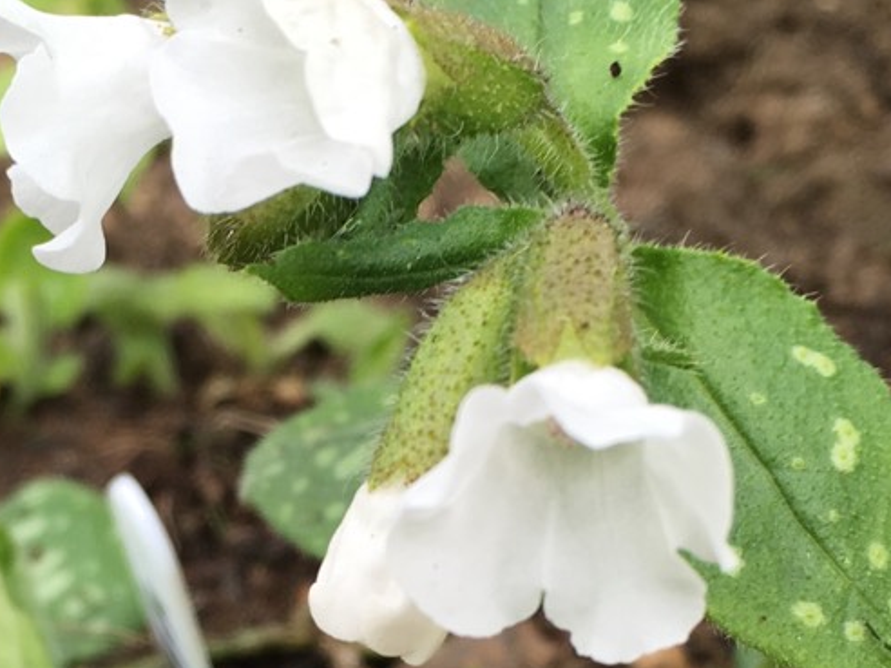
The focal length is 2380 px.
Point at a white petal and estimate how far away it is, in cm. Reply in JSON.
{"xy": [569, 515], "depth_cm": 10.3}
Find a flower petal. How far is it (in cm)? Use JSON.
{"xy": [66, 107], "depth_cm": 10.6}
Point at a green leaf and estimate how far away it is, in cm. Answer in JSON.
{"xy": [804, 482], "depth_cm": 11.4}
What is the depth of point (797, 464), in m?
0.114
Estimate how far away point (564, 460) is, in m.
0.104
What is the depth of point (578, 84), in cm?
12.6
